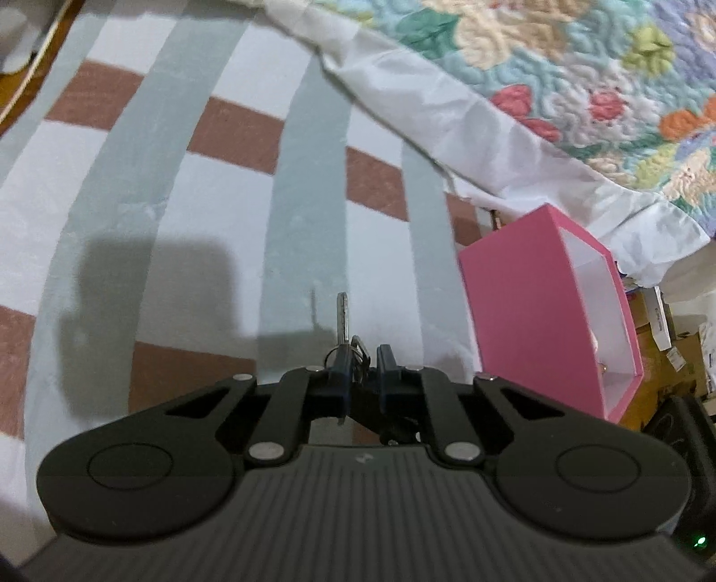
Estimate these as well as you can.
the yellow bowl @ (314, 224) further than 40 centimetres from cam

no yellow bowl in view

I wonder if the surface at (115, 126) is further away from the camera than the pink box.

no

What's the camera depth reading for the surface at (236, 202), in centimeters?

around 21.5 centimetres

